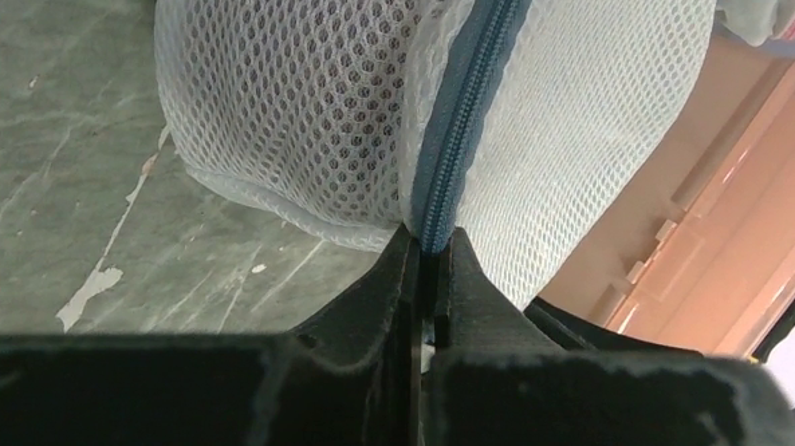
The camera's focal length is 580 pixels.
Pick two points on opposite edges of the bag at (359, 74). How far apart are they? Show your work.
True size ≈ 19.0 cm
Opposite edges: (157, 74), (696, 74)
Apparent size = 696 − 157 = 539 px
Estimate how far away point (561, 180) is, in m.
0.21
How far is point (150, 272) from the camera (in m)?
0.25
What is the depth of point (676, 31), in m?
0.21
